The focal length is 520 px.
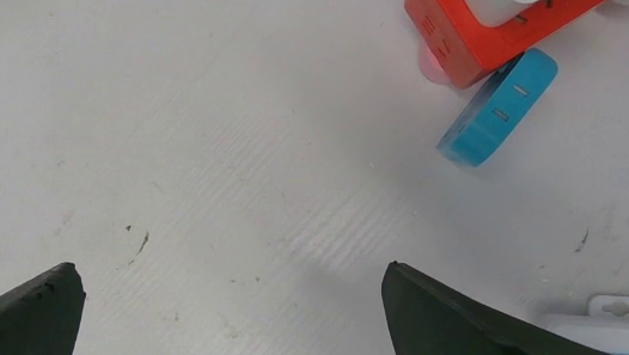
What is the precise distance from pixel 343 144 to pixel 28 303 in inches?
9.65

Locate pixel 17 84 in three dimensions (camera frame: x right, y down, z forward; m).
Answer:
(-0.235, -0.075, 0.384)

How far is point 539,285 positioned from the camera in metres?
0.297

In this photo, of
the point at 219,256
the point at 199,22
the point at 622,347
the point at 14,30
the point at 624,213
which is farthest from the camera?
the point at 14,30

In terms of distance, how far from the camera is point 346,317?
1.025 ft

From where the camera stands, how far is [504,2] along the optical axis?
0.203 meters

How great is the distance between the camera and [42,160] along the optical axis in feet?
1.212

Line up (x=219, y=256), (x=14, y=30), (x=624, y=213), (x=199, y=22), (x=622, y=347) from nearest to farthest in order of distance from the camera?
1. (x=622, y=347)
2. (x=624, y=213)
3. (x=219, y=256)
4. (x=199, y=22)
5. (x=14, y=30)

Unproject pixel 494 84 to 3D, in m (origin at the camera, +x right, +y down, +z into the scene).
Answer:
(0.084, -0.044, 0.262)

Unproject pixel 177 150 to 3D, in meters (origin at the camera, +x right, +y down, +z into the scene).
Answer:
(-0.095, -0.019, 0.349)

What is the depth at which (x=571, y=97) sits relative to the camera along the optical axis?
0.310 m

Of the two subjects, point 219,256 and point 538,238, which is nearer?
point 538,238

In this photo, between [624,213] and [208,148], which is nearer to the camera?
[624,213]

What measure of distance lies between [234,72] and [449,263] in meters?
0.183

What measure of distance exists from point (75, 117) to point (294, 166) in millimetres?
174

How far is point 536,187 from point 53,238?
32.1 cm

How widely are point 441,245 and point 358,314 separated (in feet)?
0.208

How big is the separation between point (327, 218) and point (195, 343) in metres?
0.119

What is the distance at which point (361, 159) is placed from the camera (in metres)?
0.326

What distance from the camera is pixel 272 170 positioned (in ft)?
1.098

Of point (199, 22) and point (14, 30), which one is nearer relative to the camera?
point (199, 22)

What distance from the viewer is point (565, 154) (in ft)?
1.003

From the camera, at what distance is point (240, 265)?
0.329 meters
